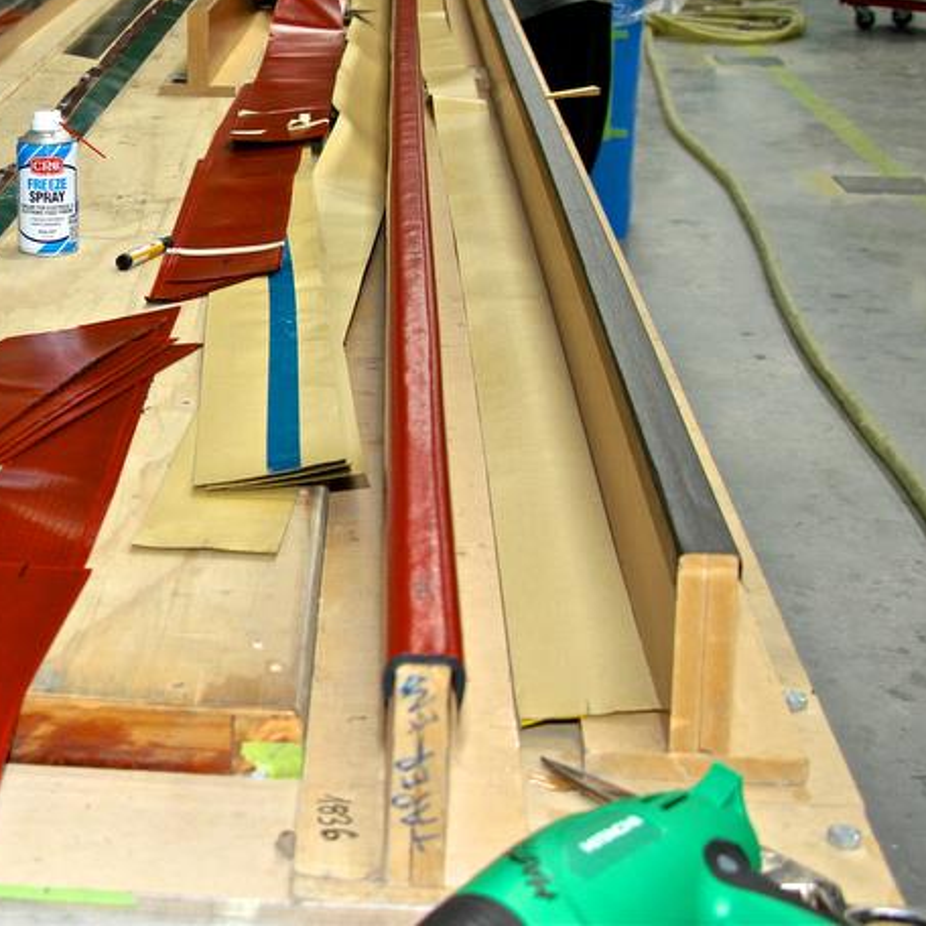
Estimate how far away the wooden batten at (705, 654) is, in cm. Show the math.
Endpoints: (710, 554), (698, 755)
Real span ≈ 13.4 cm
Apparent span = √((710 − 698)² + (755 − 554)²) = 201 px
Focal length ≈ 1640 px
Depth = focal length × real span / apparent span = 1640 × 13.4 / 201 = 109.3 cm
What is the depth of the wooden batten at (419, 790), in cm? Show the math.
Endpoints: (423, 661), (408, 888)
Real span ≈ 13.5 cm
Apparent span = √((423 − 408)² + (888 − 661)²) = 227 px
Depth = focal length × real span / apparent span = 1640 × 13.5 / 227 = 97.5 cm
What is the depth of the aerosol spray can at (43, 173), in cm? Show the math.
Endpoints: (45, 109), (48, 257)
Real span ≈ 18.8 cm
Apparent span = √((48 − 45)² + (257 − 109)²) = 148 px
Depth = focal length × real span / apparent span = 1640 × 18.8 / 148 = 208.3 cm
